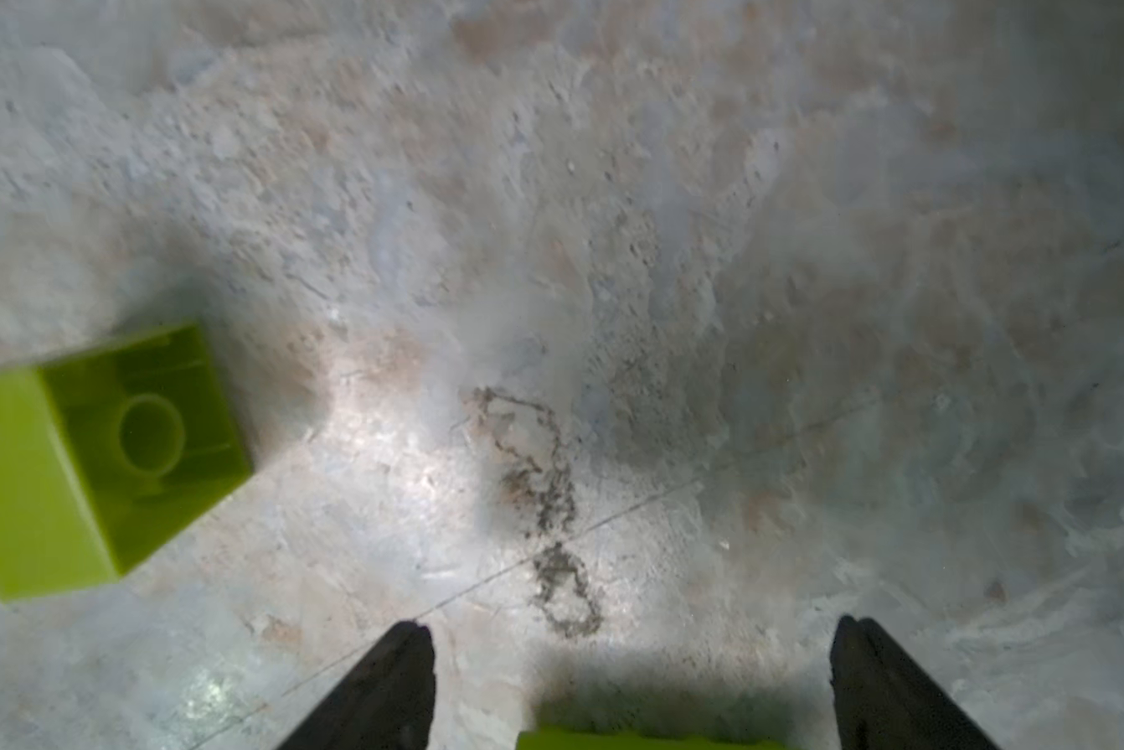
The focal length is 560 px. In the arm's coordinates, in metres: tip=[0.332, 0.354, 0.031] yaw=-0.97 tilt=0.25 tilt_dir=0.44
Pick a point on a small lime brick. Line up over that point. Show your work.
Small lime brick: pixel (81, 452)
Where the gripper would land: (621, 556)
Gap right in the picture ≈ -0.084 m
Gap up in the picture ≈ 0.033 m
Picture right, in the arm's axes = (cos(yaw), sin(yaw)) = (cos(-0.97), sin(-0.97)) = (0.565, -0.825)
Picture up, in the arm's axes = (-sin(yaw), cos(yaw)) = (0.825, 0.565)
Move = gap right × picture right + gap up × picture up = -0.084 × (0.565, -0.825) + 0.033 × (0.825, 0.565) = (-0.020, 0.088) m
New position = tip + move = (0.332, 0.354) + (-0.020, 0.088) = (0.312, 0.442) m
Distance to move = √((-0.020)² + 0.088²) = 0.090 m
Lined up before moving (within 0.02 m)? 0.090 ≥ 0.02, so no
